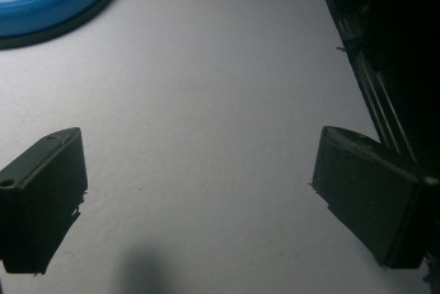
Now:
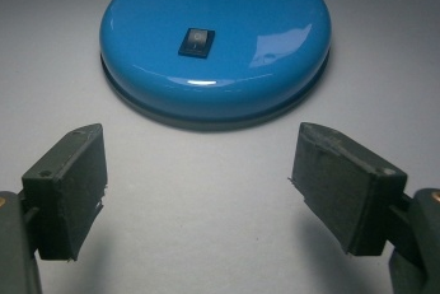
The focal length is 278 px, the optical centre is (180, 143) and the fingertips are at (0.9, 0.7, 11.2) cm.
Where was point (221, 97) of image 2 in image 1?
[25, 9]
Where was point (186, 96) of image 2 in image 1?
out of view
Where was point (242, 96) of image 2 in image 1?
[42, 5]
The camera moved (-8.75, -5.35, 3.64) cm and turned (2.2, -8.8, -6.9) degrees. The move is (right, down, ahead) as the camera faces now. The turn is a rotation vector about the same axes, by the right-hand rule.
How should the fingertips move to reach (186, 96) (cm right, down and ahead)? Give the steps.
In image 1: out of view, so can't triangulate
Depth by eye ≈ 13.7 cm
Right of the camera = (x - centre x) · depth / focal length = (186 - 180) · 13.7 / 278 = 0.3 cm
Down from the camera = (y - centre y) · depth / focal length = (96 - 143) · 13.7 / 278 = -2.3 cm
Offset = (right, down, depth) - fingertips = (0.3, -2.3, 13.7) - (0.9, 0.7, 11.2) = (-0.6, -3.0, 2.5) cm
Would closing now pinch that exact spot? no
